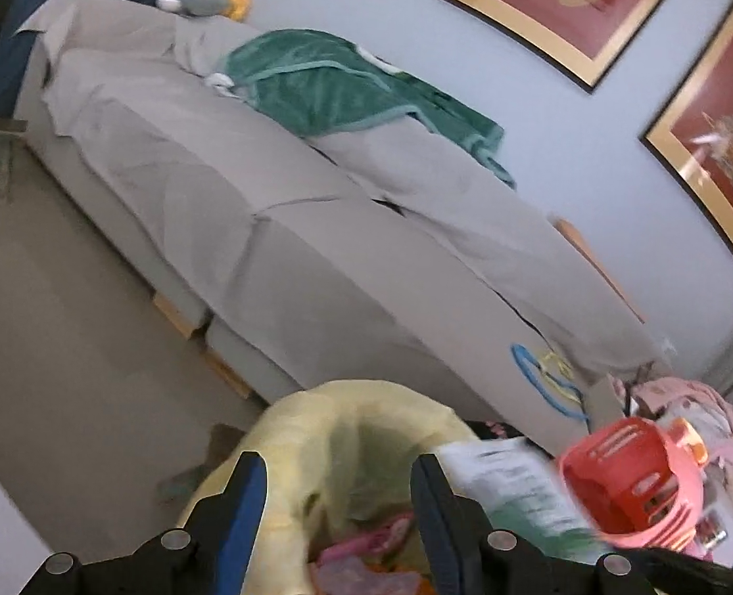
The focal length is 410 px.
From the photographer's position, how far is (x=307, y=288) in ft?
2.360

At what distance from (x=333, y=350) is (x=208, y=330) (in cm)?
33.1

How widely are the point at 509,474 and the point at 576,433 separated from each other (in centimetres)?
65.9

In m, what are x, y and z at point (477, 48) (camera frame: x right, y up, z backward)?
(0.426, 0.950, -1.270)

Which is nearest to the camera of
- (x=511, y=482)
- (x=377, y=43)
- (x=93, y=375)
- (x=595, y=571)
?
(x=595, y=571)

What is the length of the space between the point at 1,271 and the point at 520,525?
1.089 meters

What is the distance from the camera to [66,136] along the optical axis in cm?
88.0

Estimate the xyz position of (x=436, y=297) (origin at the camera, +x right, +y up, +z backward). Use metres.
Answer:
(0.149, 0.002, -0.851)

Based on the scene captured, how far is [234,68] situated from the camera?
1.268 meters

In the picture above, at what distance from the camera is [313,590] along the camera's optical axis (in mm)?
143

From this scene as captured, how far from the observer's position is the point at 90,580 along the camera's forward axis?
53 mm

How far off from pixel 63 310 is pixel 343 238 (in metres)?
0.656

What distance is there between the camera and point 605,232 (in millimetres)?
1258

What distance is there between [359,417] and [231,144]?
824 millimetres

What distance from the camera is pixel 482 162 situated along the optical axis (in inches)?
48.41

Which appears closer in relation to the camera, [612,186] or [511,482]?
[511,482]

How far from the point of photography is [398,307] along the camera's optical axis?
708 mm

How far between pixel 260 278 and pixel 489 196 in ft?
2.584

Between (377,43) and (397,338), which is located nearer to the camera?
(397,338)

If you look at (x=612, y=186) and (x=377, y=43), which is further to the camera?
(x=377, y=43)

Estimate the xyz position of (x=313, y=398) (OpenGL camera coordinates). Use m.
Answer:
(-0.031, -0.059, -0.229)

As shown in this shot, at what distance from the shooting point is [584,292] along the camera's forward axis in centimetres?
114.2

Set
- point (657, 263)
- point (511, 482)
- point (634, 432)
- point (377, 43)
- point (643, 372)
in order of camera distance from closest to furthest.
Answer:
point (511, 482) → point (634, 432) → point (643, 372) → point (657, 263) → point (377, 43)
